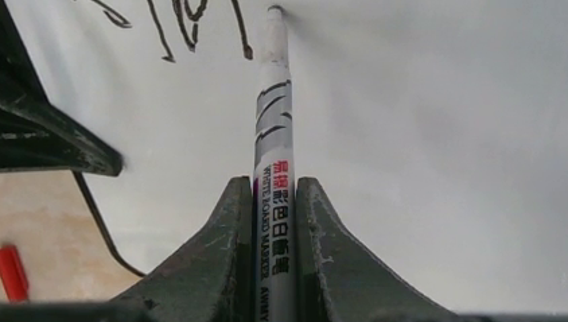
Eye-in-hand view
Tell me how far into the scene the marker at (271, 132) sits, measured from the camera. 140mm
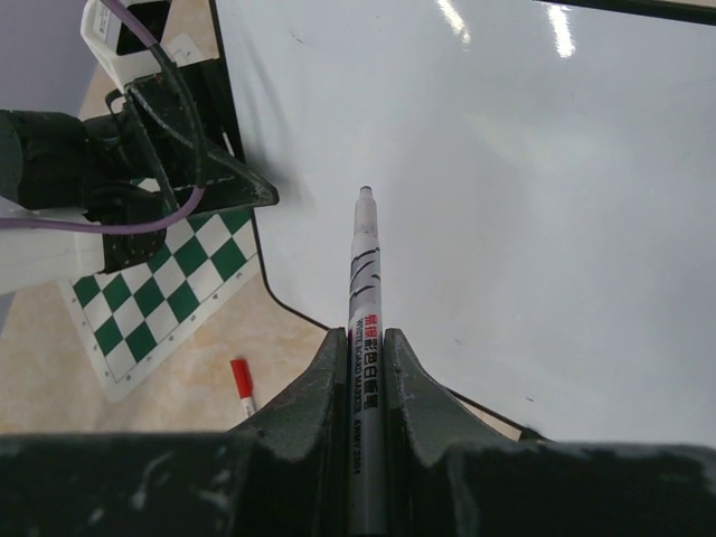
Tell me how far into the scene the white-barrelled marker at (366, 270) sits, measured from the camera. 153mm
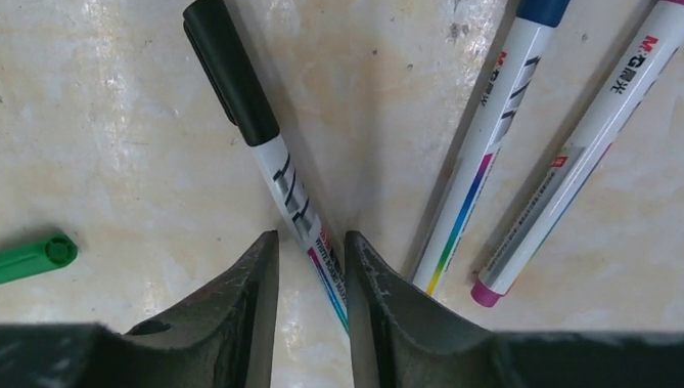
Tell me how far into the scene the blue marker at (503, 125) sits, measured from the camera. 123mm
